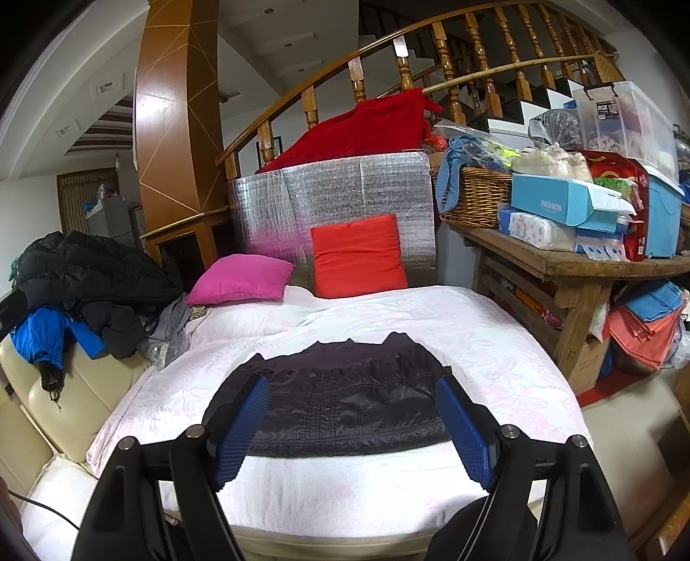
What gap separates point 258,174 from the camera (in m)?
1.118

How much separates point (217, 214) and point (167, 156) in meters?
0.419

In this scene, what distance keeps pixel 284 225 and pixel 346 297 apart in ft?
1.712

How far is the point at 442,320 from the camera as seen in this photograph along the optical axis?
78.9 centimetres

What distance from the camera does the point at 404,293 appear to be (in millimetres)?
1019

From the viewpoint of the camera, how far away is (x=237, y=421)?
0.268ft

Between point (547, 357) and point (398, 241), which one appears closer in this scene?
point (547, 357)

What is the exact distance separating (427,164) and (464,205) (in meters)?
0.374

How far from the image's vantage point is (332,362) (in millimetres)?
640

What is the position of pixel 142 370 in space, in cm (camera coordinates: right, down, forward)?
(-74.2, 24.1, 71.1)

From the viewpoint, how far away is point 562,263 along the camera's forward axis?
45.8 cm

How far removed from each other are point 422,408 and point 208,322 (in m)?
0.820

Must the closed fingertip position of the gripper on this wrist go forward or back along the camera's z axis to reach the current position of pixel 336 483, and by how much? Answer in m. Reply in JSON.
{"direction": "forward", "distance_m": 0.238}

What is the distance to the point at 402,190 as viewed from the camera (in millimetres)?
1148

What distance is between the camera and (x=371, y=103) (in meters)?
1.003

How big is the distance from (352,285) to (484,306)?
1.766ft

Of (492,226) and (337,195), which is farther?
(337,195)

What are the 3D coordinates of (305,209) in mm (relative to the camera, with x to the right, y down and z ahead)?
(-215, -454, 1220)

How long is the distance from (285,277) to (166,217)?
0.704 meters

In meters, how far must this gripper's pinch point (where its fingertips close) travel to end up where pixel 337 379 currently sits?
0.417

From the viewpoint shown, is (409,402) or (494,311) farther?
(494,311)

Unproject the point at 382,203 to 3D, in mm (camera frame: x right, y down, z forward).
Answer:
(159, -477, 1192)

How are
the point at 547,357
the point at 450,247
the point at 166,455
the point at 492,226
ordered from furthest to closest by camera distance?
1. the point at 450,247
2. the point at 492,226
3. the point at 547,357
4. the point at 166,455

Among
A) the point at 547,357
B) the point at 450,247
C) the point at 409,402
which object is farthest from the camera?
the point at 450,247

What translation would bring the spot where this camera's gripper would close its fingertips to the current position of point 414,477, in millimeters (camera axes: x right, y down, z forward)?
(106, 251, 230)

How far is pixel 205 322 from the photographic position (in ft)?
2.956

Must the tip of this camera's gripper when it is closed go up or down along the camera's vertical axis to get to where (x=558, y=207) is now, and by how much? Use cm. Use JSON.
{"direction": "up", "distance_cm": 26.8}
